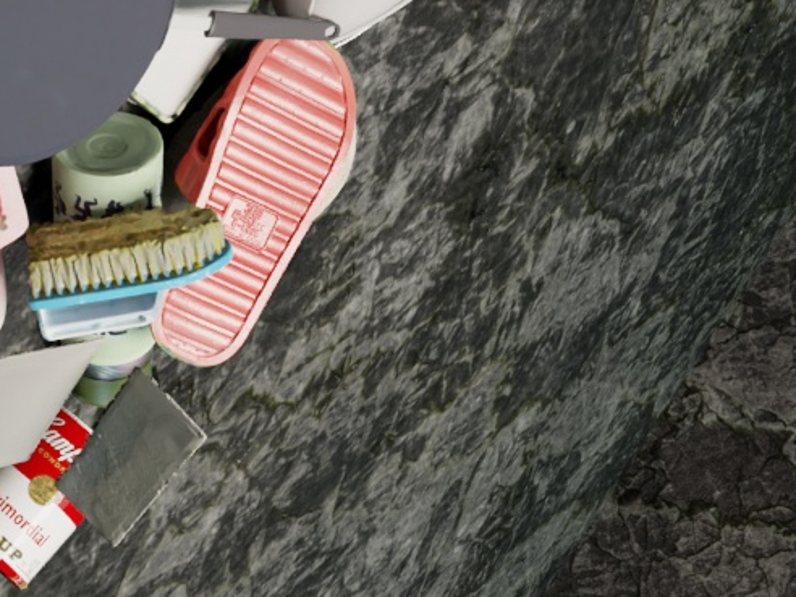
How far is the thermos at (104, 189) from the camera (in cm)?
106.5
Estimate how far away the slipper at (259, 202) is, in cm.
105.0
